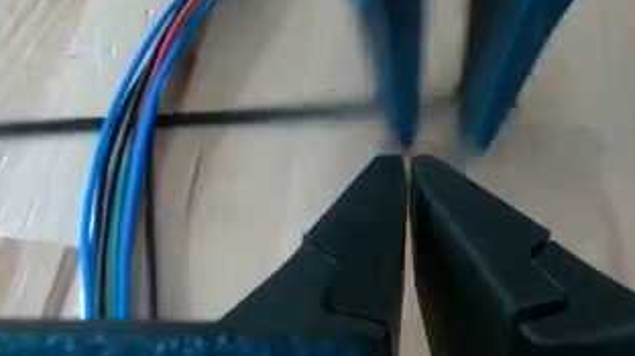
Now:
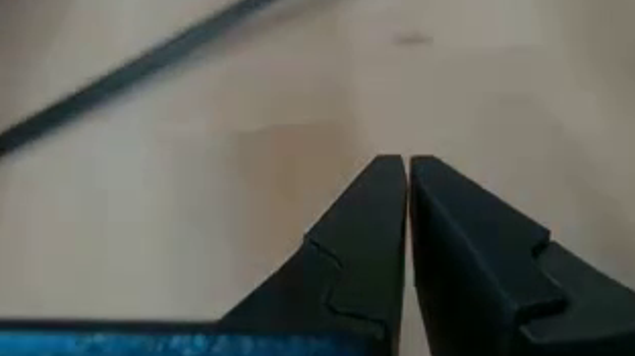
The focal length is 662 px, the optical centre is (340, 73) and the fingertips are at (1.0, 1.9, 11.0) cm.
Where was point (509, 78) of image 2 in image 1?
[579, 159]
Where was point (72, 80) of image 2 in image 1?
[267, 96]
